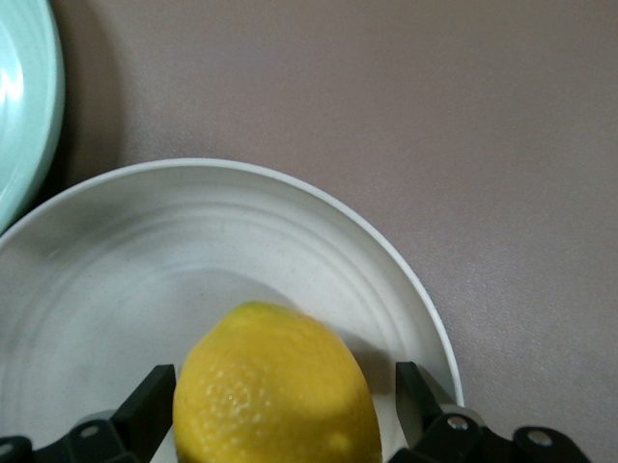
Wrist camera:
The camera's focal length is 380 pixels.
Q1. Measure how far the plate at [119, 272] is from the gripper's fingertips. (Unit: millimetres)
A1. The straight-line distance between the gripper tips and the plate at [119, 272] is 82 mm.

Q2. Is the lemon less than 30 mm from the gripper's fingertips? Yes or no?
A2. No.

